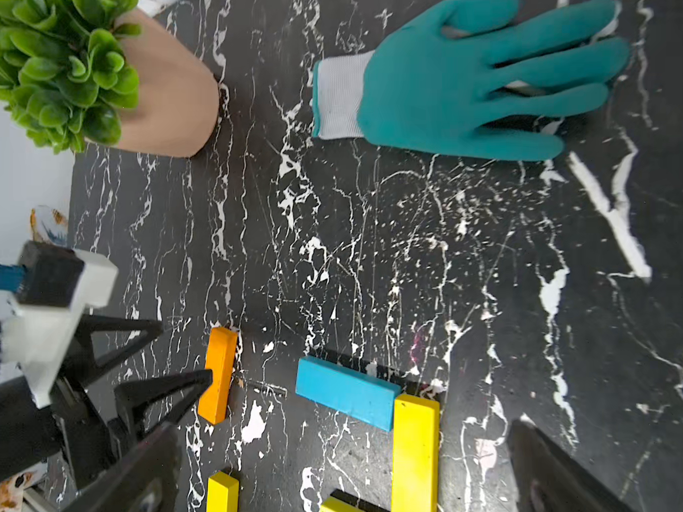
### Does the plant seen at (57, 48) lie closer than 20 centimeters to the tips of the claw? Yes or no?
no

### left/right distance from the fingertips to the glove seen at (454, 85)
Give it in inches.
2.8 inches to the right

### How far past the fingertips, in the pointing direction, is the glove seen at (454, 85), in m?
about 0.195 meters

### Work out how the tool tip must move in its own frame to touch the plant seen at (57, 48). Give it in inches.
8.6 inches to the left, 4.0 inches up, 8.8 inches forward

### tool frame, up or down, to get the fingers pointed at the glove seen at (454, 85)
up

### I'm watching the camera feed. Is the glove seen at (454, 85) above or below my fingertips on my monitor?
above

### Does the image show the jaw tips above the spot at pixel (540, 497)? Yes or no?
yes

